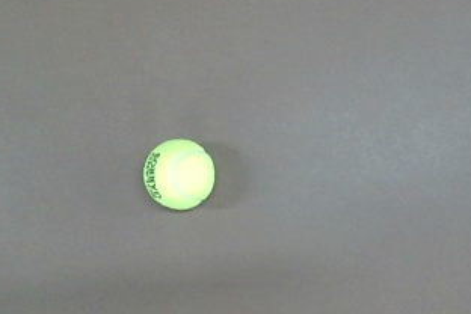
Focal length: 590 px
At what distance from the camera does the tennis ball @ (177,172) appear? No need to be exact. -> 532 mm
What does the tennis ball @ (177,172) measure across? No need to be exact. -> 64 mm
